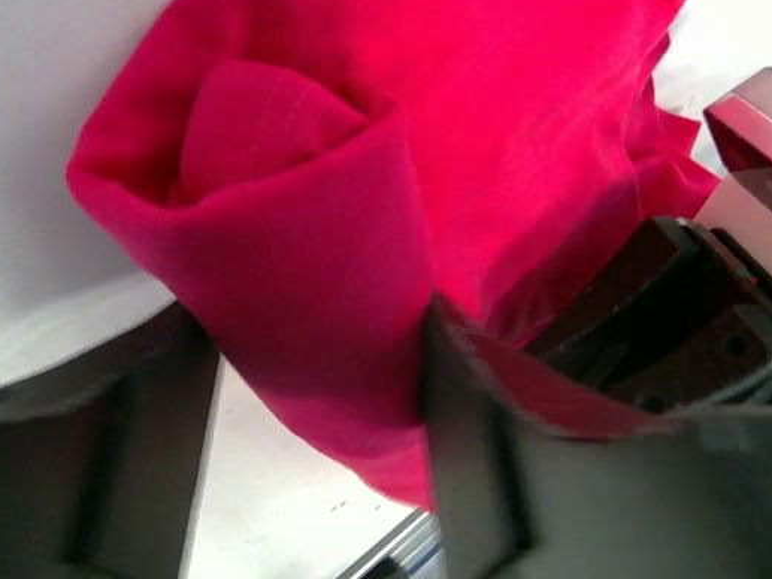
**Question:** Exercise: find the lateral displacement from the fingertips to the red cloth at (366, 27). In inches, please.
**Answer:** 0.4 right

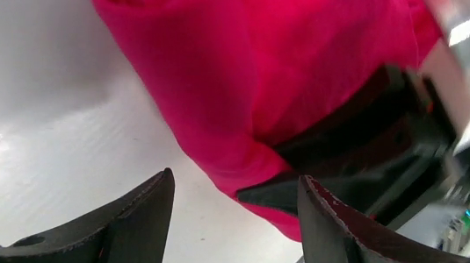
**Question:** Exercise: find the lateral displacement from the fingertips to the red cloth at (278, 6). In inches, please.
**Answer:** 0.9 right

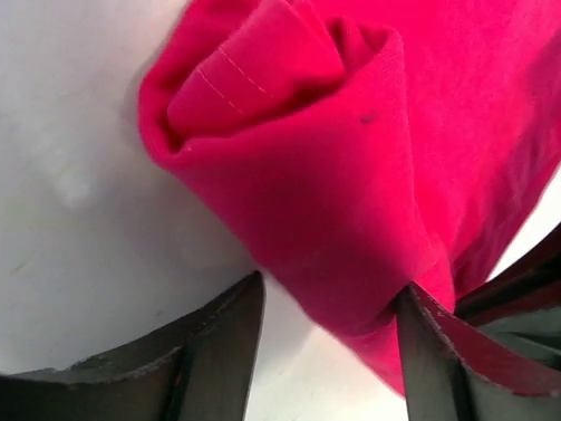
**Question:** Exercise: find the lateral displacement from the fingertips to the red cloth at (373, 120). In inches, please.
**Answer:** 0.5 right

